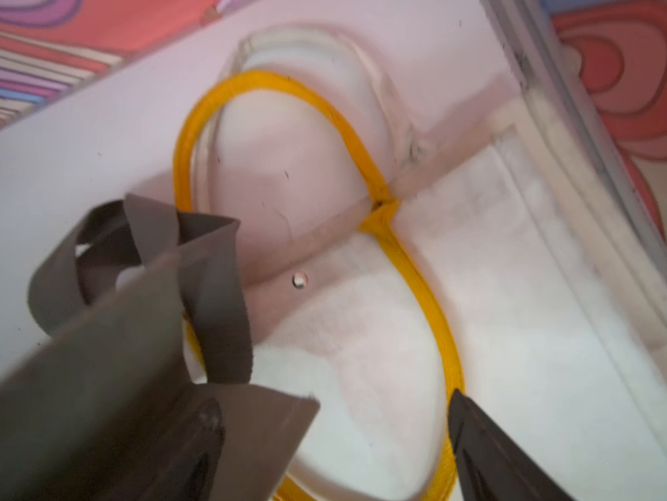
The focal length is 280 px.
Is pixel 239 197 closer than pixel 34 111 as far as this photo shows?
Yes

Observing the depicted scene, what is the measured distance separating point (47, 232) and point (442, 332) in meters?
0.41

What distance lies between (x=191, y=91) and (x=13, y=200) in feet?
0.82

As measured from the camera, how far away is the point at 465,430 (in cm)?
9.0

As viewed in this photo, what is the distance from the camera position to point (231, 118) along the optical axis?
281 mm

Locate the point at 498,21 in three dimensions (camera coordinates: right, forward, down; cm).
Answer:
(14.9, 25.2, -19.2)

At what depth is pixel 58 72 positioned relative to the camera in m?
0.35

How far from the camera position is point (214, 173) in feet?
0.91

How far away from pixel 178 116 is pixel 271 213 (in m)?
0.15

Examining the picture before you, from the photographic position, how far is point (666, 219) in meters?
0.21

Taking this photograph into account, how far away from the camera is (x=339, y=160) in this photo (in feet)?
0.81

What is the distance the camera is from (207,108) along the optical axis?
0.903 ft

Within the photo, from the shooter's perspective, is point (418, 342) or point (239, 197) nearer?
point (418, 342)

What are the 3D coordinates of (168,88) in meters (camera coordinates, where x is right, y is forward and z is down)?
(-0.178, 0.313, -0.164)

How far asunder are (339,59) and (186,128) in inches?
6.16

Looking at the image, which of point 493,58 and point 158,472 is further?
point 493,58

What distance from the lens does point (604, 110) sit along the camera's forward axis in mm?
235

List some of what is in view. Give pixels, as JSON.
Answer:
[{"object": "bag", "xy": [532, 320]}]
